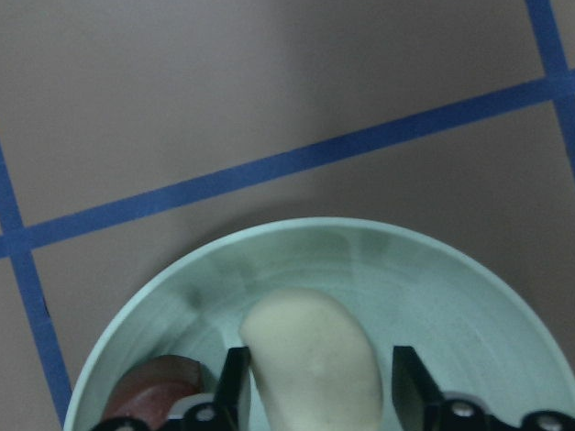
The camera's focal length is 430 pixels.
Q: Could you estimate how far the surface at (496, 60) is from the camera?
a) 0.09 m
b) 0.18 m
c) 0.34 m
A: b
Q: In this picture, how far from the camera is the surface at (30, 270)?
a) 0.19 m
b) 0.41 m
c) 0.09 m
A: a
Q: Estimate how far from the lens the surface at (107, 210) is.
a) 0.36 m
b) 0.68 m
c) 0.10 m
d) 0.19 m
A: d
Q: how far away is the cream-white bun at (312, 354) from the camera in this shot
a) 0.29 m
b) 0.16 m
A: b
Q: From this vantage point, how far off is the surface at (440, 230)?
a) 0.18 m
b) 0.12 m
A: a
Q: Need to know how much deeper the surface at (31, 122) is than the surface at (341, 383).
a) 0.03 m
b) 0.06 m
c) 0.01 m
d) 0.13 m
A: a
